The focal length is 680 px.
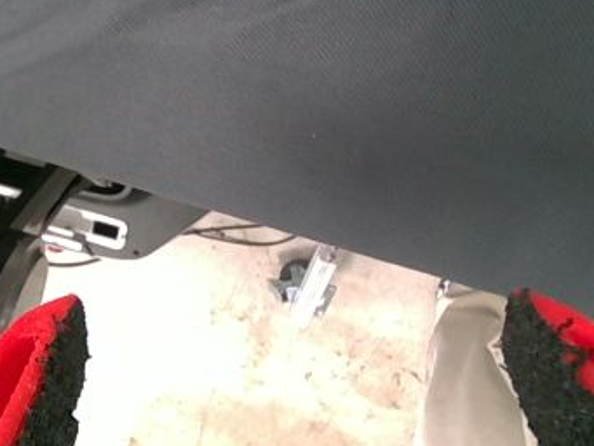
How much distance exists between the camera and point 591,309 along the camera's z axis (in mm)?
228

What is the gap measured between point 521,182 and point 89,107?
126mm

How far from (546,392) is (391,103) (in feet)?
0.349

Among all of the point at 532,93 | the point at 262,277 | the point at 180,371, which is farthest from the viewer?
the point at 180,371

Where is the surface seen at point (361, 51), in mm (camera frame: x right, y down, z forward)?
(17, -45, 174)

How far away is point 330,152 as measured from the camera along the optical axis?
0.195m

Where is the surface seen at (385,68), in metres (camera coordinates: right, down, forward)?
(0.023, -0.041, 0.177)

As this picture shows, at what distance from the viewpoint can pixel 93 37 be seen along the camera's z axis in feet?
0.573

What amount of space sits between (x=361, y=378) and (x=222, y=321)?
41.2 cm

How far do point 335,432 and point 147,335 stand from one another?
63.9 cm

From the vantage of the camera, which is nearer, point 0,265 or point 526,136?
point 526,136

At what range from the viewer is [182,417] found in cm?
207.4

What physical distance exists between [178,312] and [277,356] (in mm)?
293

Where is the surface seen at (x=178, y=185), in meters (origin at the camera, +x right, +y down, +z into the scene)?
(-0.037, -0.012, 0.207)

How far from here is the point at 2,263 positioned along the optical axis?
0.472m

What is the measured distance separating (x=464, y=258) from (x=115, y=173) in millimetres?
112

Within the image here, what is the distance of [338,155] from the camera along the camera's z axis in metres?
0.196

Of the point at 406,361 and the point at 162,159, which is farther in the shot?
the point at 406,361

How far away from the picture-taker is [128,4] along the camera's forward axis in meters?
0.168

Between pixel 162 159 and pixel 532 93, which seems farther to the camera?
pixel 162 159

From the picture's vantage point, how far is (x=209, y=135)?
0.635 ft

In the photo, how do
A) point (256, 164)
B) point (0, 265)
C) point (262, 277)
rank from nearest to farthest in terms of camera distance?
point (256, 164), point (0, 265), point (262, 277)

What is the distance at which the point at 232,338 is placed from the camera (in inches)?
70.93
